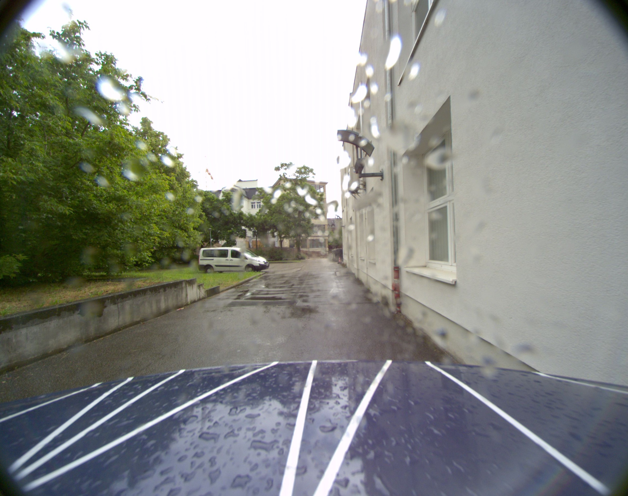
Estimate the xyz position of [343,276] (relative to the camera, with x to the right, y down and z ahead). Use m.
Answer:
(1.61, 1.46, 12.55)

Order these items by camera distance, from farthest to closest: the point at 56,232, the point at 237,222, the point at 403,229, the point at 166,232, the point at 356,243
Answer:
the point at 237,222 > the point at 356,243 > the point at 166,232 > the point at 56,232 > the point at 403,229

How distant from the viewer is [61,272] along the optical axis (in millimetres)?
6755

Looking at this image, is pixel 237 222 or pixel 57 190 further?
pixel 237 222

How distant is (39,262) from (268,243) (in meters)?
59.2

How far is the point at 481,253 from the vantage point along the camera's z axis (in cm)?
216

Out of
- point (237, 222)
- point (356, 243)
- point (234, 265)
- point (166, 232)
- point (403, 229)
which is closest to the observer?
point (403, 229)

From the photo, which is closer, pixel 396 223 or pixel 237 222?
pixel 396 223

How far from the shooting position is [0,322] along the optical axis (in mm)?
3100

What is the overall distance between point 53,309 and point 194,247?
20.7 metres

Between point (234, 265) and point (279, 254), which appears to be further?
point (279, 254)

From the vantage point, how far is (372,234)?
7629 mm

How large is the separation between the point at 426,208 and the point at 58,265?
938 cm

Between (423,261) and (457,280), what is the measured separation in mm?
1829

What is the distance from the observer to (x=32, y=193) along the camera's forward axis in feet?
16.0

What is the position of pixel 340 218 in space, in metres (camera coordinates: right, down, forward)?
(2.05, -2.53, 17.63)

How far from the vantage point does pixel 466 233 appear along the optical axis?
93.3 inches

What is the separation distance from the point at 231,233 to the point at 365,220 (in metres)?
25.8

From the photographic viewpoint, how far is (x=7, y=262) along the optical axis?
14.2 ft

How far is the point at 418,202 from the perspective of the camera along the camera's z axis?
430 centimetres

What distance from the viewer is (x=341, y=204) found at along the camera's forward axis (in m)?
20.7

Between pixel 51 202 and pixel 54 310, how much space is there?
11.2 ft

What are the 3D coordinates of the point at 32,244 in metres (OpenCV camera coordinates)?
(-6.72, -0.16, 5.24)
